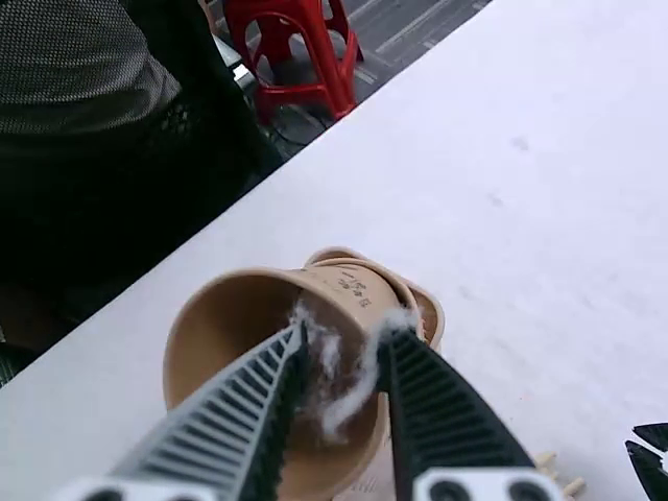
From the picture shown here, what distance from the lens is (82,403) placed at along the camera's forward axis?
37.3 centimetres

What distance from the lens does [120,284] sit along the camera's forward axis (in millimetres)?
614

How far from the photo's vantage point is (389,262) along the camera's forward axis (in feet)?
1.172

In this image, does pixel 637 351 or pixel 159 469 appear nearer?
pixel 159 469

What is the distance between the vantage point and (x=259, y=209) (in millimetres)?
405

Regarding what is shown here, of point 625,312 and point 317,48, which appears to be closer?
point 625,312

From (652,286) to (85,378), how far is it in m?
0.419

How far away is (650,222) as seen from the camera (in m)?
0.329

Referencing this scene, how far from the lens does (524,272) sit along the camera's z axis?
1.092 feet

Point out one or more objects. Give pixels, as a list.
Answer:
- tan paper cup (224, 334)

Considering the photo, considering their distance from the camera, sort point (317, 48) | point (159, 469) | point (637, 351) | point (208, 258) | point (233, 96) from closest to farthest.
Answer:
1. point (159, 469)
2. point (637, 351)
3. point (208, 258)
4. point (233, 96)
5. point (317, 48)

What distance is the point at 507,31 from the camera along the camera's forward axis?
421mm

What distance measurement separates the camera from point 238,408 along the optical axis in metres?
0.102

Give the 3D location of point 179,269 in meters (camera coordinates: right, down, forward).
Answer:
(-0.121, 0.021, 0.400)

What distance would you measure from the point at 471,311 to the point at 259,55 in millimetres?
1061

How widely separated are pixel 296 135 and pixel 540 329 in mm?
897

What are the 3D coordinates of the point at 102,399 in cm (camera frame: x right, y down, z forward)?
(-17.2, 12.0, 37.1)

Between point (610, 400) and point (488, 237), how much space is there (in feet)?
0.419
